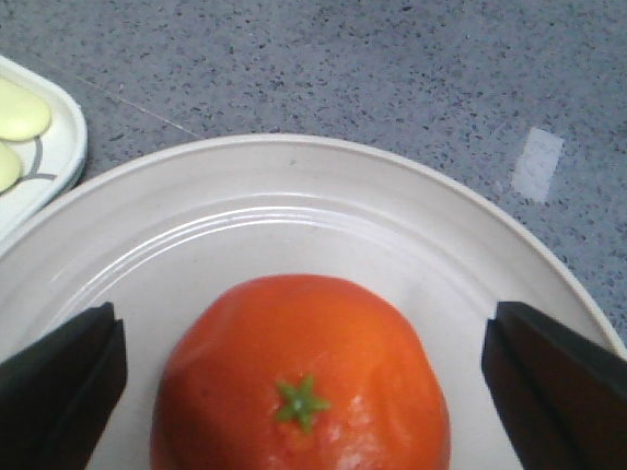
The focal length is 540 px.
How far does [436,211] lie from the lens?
0.616 ft

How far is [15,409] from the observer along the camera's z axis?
0.259 feet

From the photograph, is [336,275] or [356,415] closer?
[356,415]

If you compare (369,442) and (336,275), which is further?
(336,275)

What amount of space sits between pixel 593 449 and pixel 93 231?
0.494 ft

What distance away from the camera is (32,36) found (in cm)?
23.2

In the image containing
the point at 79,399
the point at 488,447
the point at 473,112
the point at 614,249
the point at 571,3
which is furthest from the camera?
the point at 571,3

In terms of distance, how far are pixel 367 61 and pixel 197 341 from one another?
0.169 metres

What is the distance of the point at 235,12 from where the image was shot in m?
0.256

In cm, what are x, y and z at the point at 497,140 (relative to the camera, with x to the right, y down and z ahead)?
(8.0, -4.1, 23.6)

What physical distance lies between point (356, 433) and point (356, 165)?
9.9cm

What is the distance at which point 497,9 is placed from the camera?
282mm

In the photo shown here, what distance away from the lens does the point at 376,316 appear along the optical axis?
0.128 metres

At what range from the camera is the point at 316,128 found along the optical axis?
0.227m

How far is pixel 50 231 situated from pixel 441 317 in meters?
0.130

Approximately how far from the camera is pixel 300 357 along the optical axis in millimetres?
118

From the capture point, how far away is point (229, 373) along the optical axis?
119 mm

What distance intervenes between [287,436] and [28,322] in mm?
99

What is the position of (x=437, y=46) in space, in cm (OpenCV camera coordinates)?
(6.0, -9.2, 26.2)

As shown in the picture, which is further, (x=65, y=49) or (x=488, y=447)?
(x=65, y=49)

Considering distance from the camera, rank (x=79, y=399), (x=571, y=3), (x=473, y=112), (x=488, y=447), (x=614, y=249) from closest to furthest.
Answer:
(x=79, y=399)
(x=488, y=447)
(x=614, y=249)
(x=473, y=112)
(x=571, y=3)

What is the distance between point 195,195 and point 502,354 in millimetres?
115

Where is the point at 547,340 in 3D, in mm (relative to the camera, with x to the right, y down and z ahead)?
(40, 18, 94)
